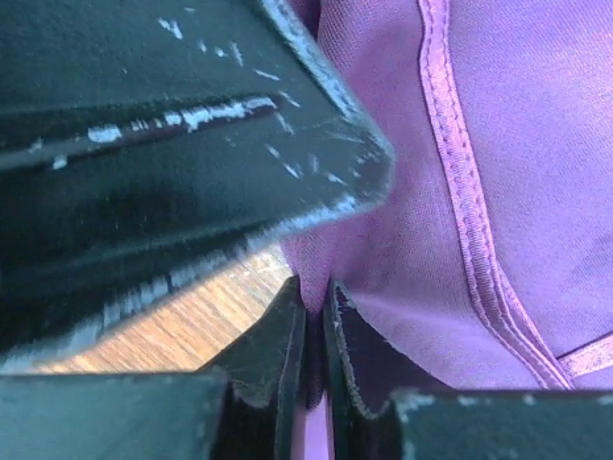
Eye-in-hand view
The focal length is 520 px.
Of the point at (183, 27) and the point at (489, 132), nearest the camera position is the point at (183, 27).
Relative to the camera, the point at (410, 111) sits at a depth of 12.6cm.
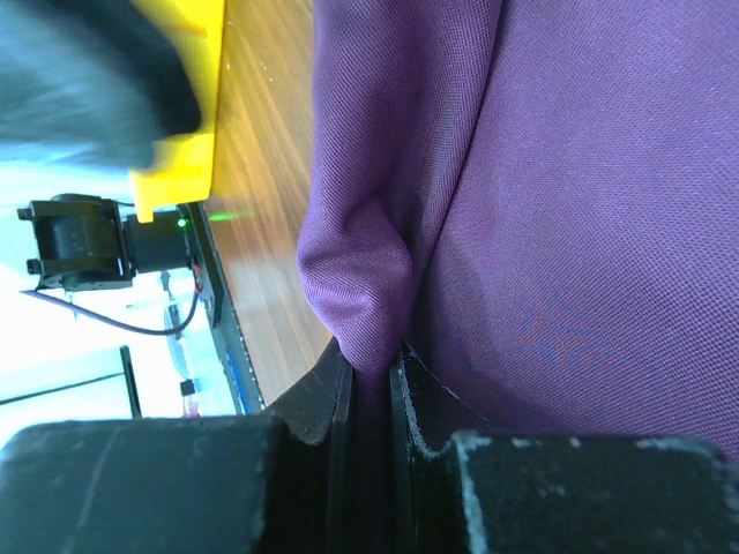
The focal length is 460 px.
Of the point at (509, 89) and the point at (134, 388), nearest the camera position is the point at (509, 89).
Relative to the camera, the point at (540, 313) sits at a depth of 9.6cm.
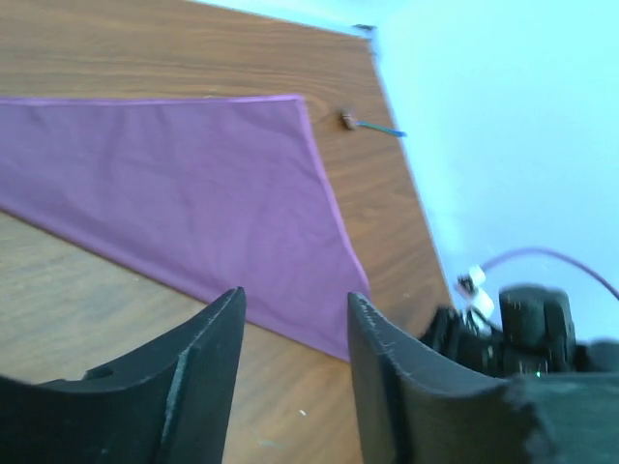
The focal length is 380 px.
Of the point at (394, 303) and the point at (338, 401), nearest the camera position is the point at (338, 401).
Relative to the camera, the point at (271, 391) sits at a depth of 44.0cm.
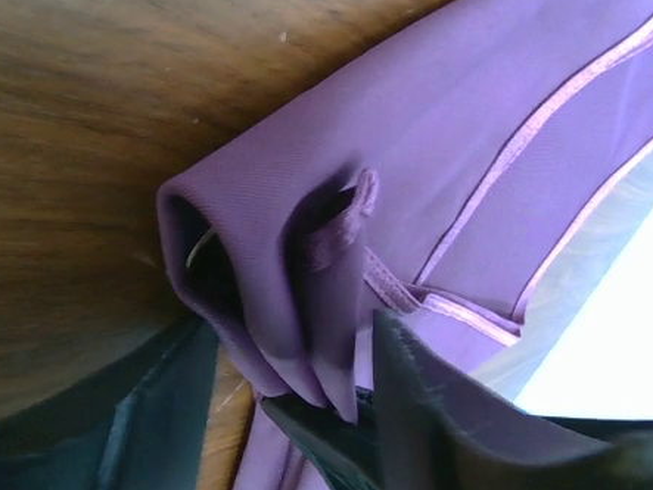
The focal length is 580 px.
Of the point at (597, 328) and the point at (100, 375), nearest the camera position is the point at (100, 375).
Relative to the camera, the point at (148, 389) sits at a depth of 9.2cm.
